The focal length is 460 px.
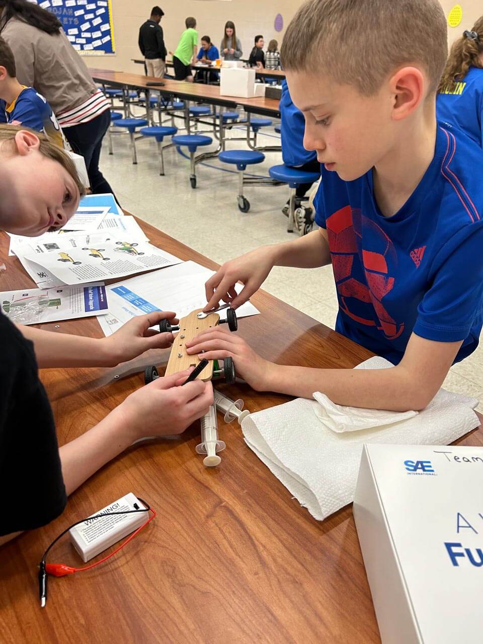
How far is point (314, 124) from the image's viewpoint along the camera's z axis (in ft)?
2.27

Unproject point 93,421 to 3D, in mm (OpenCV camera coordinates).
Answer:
(-234, 157, 729)

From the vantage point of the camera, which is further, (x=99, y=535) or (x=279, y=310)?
(x=279, y=310)

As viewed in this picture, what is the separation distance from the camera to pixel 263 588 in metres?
0.50

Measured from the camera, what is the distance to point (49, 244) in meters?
1.34

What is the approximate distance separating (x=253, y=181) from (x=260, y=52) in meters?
6.35

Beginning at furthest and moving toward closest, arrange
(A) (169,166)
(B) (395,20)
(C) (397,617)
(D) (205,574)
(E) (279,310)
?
(A) (169,166) > (E) (279,310) > (B) (395,20) > (D) (205,574) > (C) (397,617)

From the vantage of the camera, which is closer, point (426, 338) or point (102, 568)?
point (102, 568)

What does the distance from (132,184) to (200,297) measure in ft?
12.3

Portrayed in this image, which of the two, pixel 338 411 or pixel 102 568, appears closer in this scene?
pixel 102 568

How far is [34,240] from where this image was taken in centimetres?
137

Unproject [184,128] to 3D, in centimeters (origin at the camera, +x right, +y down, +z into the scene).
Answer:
(-83, -285, 679)

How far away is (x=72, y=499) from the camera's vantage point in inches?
23.6

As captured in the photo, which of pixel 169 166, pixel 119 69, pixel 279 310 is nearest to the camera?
pixel 279 310

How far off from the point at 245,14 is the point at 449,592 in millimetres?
12304

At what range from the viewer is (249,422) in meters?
0.70

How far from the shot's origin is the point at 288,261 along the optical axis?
112 cm

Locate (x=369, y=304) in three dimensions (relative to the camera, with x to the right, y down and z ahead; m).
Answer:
(0.29, -0.04, 1.06)

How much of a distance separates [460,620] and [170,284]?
917mm

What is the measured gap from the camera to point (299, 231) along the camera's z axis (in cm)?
348

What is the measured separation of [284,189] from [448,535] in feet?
14.3

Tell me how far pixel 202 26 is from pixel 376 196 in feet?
36.3

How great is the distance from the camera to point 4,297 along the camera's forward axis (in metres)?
1.08
